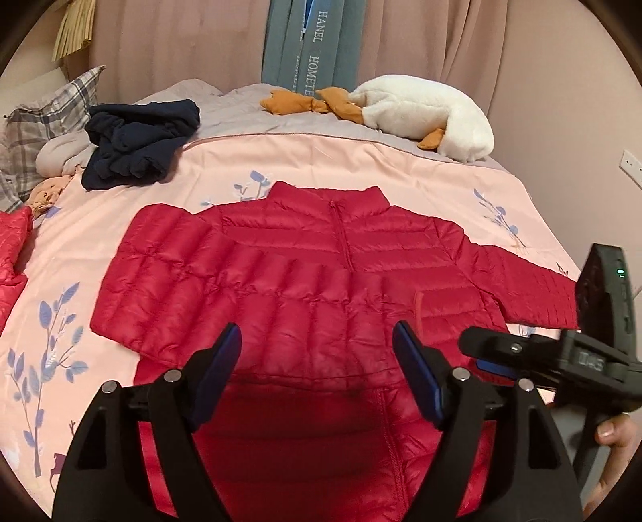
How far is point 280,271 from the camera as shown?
0.801ft

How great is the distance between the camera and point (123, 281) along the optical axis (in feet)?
0.563

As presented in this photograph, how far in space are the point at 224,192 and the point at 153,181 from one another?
18.2cm

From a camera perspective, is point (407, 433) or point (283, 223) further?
point (283, 223)

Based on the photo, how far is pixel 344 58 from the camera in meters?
0.885

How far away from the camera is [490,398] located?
0.062 meters

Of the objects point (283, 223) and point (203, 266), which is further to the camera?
point (283, 223)

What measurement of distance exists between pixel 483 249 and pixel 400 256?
16.6cm

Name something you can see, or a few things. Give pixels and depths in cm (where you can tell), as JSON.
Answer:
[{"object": "crumpled navy garment", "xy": [141, 140], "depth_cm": 36.6}, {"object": "pink bedspread", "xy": [361, 160], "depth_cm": 51.7}, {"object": "white goose plush", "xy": [429, 112], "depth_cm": 56.2}, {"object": "plaid pillow", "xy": [52, 116]}]

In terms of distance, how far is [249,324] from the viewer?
20.5 cm

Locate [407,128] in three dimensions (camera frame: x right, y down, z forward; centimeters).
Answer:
(26.6, -39.3, 62.4)

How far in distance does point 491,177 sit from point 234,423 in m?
0.830

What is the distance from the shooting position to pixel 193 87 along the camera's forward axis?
85.2cm

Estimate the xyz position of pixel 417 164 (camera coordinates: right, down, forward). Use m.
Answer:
(0.245, -0.239, 0.543)

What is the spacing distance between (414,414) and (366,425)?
44mm

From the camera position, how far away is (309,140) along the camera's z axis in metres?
0.486

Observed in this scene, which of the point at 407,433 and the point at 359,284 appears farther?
the point at 359,284

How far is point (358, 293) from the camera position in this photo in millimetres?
244
